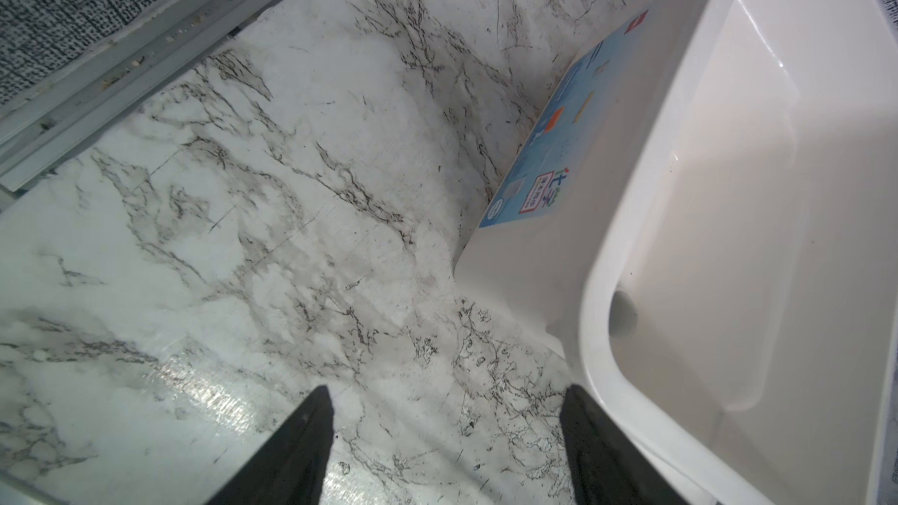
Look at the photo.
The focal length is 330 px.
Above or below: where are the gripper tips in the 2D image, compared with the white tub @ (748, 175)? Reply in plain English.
In the 2D image, the gripper tips are below the white tub @ (748, 175).

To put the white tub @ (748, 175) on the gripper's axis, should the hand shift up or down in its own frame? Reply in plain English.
Shift down.

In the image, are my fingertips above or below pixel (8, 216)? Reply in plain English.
In the image, the fingertips are below pixel (8, 216).

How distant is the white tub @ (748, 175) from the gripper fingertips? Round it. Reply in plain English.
It's 15 in.

